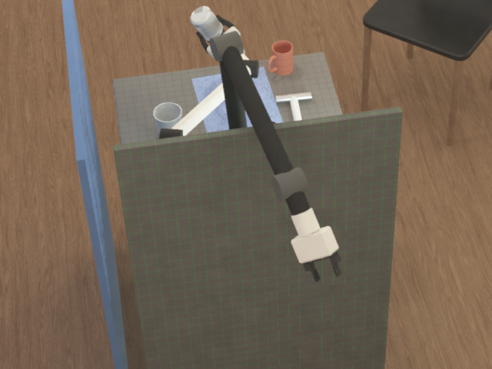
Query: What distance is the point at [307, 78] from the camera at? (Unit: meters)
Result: 4.05 m.
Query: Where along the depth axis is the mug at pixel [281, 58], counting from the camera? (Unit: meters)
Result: 4.02 m.
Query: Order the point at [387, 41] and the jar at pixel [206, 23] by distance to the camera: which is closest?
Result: The jar at pixel [206, 23].
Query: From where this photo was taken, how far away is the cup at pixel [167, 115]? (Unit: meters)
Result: 3.90 m.
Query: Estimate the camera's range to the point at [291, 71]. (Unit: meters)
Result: 4.08 m.
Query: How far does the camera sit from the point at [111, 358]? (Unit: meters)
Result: 4.32 m.
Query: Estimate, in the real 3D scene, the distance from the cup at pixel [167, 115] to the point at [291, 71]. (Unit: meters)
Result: 0.45 m.
